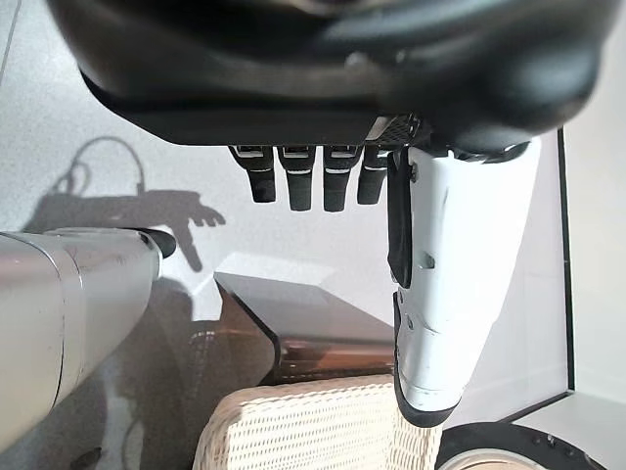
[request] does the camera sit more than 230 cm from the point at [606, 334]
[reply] no
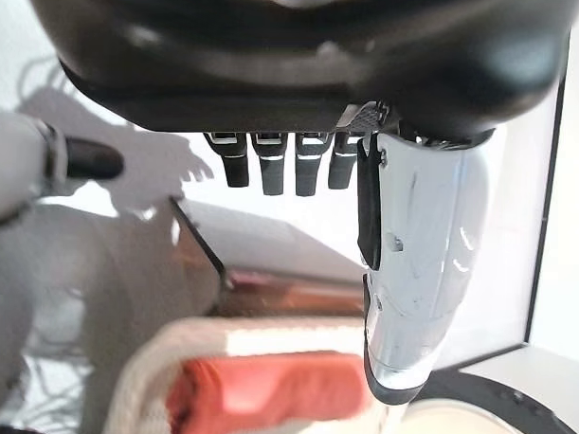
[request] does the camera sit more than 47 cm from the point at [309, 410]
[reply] no
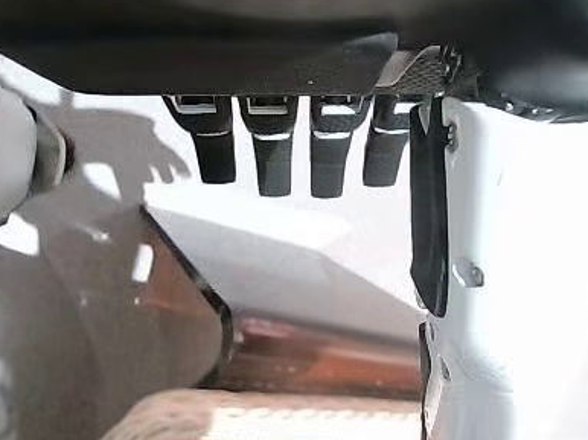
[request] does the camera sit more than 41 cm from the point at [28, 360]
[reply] yes
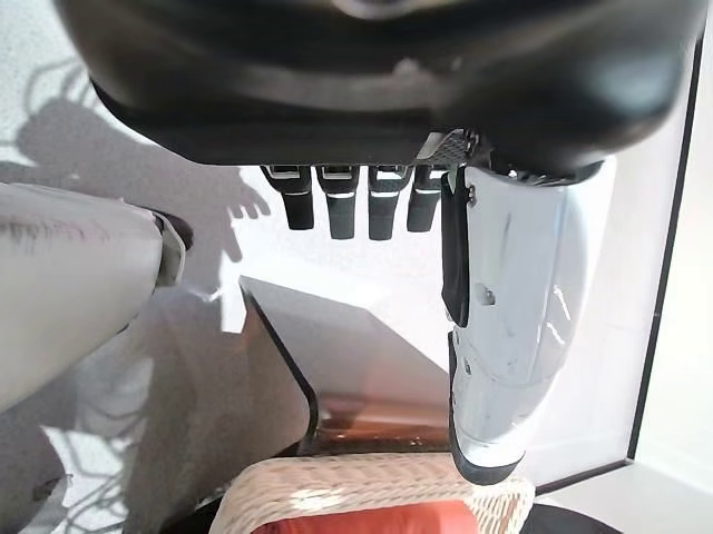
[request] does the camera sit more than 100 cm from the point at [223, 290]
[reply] no
